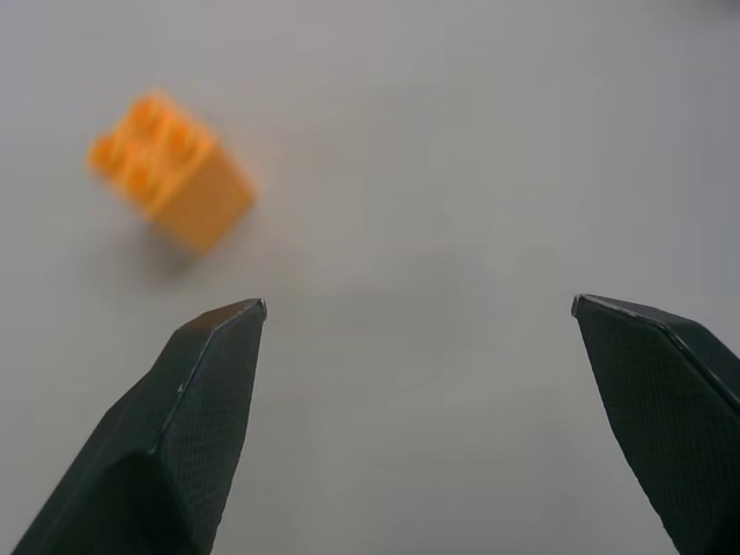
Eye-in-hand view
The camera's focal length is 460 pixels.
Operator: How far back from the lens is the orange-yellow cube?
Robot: 14.4 centimetres.
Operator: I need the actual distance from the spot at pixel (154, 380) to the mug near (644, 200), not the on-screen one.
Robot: Mug not found.
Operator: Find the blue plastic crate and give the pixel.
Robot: No blue plastic crate visible.
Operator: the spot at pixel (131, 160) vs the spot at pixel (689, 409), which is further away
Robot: The spot at pixel (131, 160).
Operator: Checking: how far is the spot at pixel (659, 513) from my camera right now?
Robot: 7.0 centimetres.
